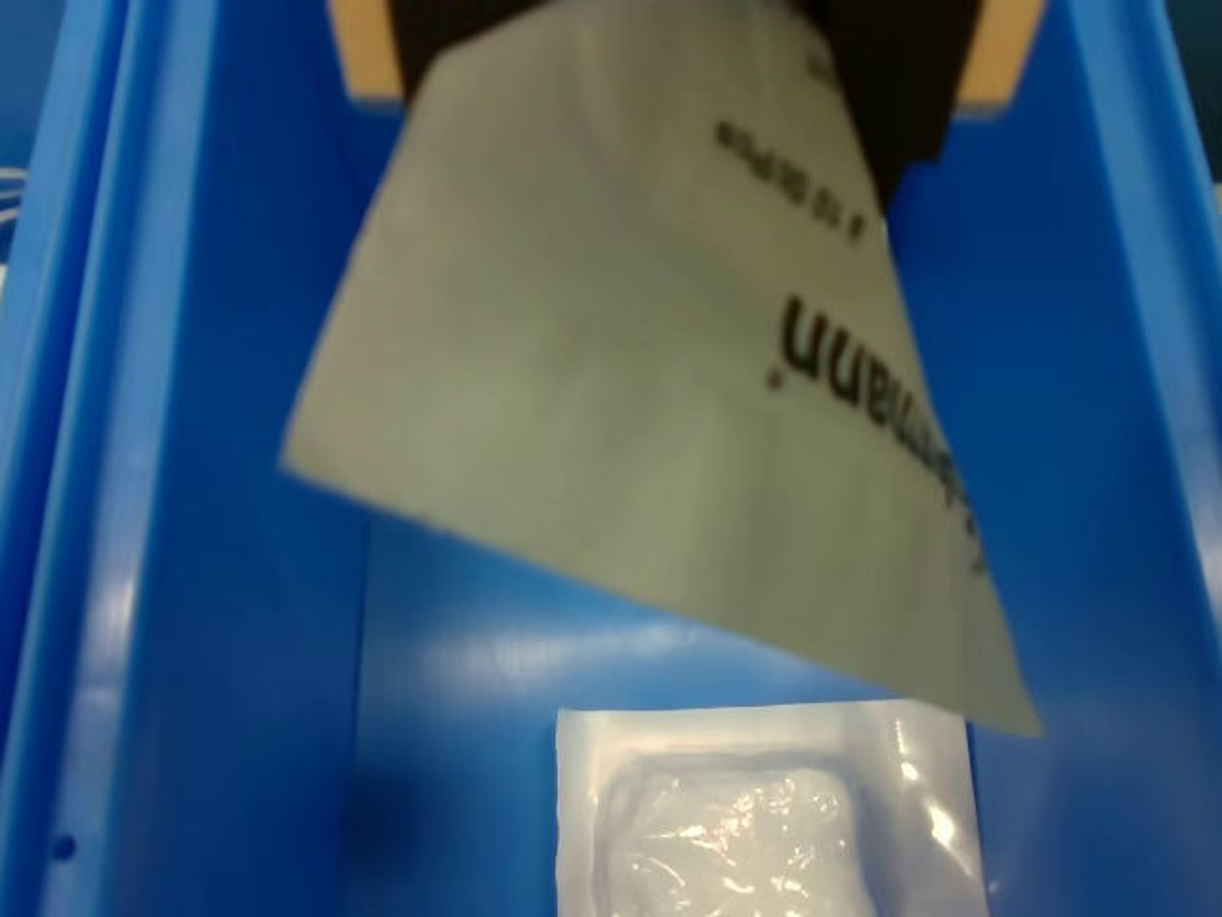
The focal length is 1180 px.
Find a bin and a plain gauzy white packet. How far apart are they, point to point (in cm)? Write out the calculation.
Bin: pixel (291, 696), depth ≈ 20.7 cm
Plain gauzy white packet: pixel (799, 810), depth ≈ 21.8 cm
Offset in the image plane ≈ 9.3 cm
Depth offset = 21.8 - 20.7 = 1.1 cm
Total distance = √(offset in the image plane² + depth offset²) = √(9.3² + 1.1²) = 9.4 cm
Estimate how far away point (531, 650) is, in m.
0.26
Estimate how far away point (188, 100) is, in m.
0.18
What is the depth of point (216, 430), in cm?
17.4
